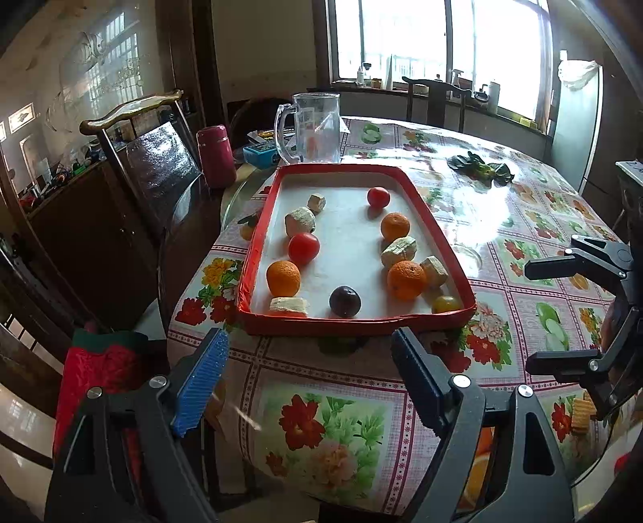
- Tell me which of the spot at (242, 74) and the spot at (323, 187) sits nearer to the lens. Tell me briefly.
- The spot at (323, 187).
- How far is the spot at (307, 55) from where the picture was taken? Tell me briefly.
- Around 1.266m.
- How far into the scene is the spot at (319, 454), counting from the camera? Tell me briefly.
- Looks like 0.136m.
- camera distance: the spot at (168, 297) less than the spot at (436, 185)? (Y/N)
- Y
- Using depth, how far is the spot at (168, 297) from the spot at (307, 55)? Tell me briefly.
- About 1.791m.
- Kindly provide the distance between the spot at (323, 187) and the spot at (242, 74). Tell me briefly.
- ~1.690m
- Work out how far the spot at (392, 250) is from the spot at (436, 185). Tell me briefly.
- Around 0.259m.
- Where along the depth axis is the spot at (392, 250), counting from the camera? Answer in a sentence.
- It's 0.234m away.
